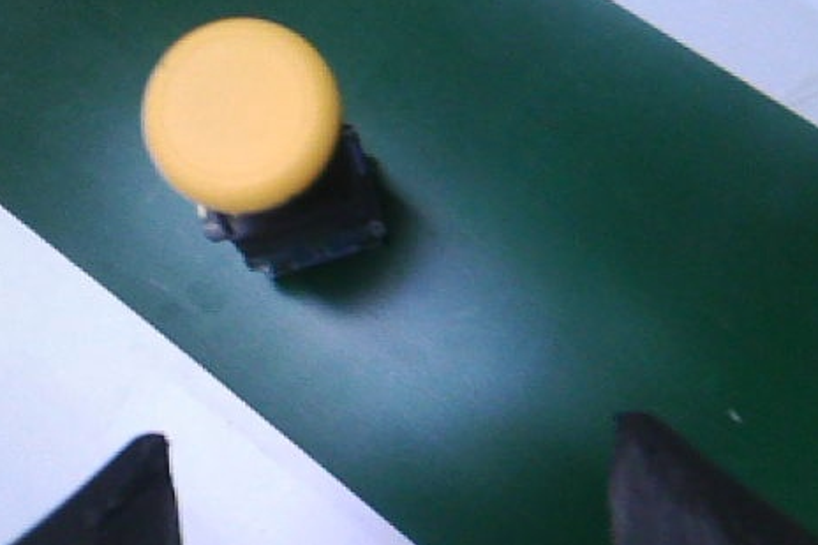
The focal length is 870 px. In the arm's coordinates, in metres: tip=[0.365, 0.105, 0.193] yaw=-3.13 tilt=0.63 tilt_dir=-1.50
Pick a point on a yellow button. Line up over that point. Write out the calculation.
Yellow button: at (242, 106)
Where the gripper would land: (423, 493)
Error right in the image ≈ -0.028 m
Error up in the image ≈ 0.067 m
Image right, in the arm's axes = (cos(yaw), sin(yaw)) = (cos(-3.13), sin(-3.13)) = (-1.000, -0.012)
Image up, in the arm's axes = (-sin(yaw), cos(yaw)) = (0.012, -1.000)
Move = error right × image right + error up × image up = -0.028 × (-1.000, -0.012) + 0.067 × (0.012, -1.000) = (0.029, -0.067) m
Goal = tip + move = (0.365, 0.105) + (0.029, -0.067) = (0.394, 0.038) m
Length of the move = √(0.029² + (-0.067)²) = 0.073 m
Already lined up (within 0.02 m)? 0.073 ≥ 0.02, so no
